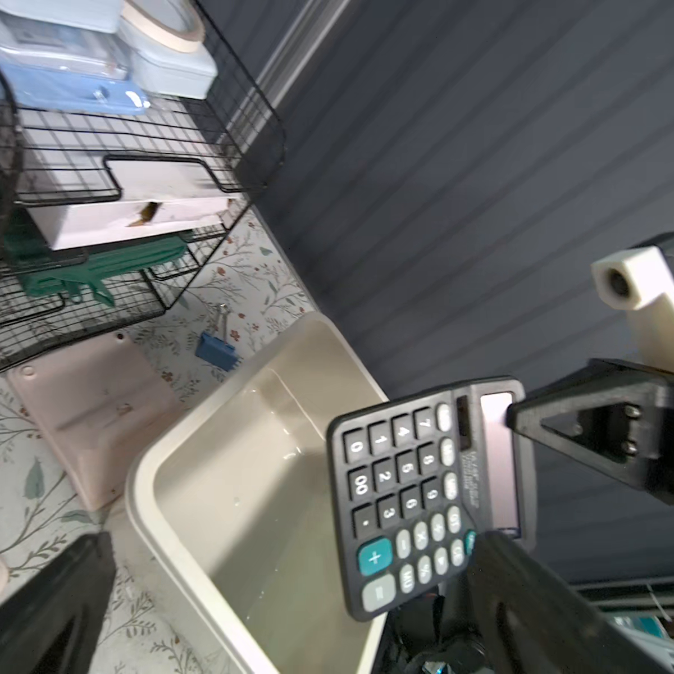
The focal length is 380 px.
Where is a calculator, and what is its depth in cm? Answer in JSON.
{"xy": [431, 467], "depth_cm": 22.3}
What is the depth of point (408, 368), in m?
0.709
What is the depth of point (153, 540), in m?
0.216
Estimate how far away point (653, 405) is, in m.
0.210
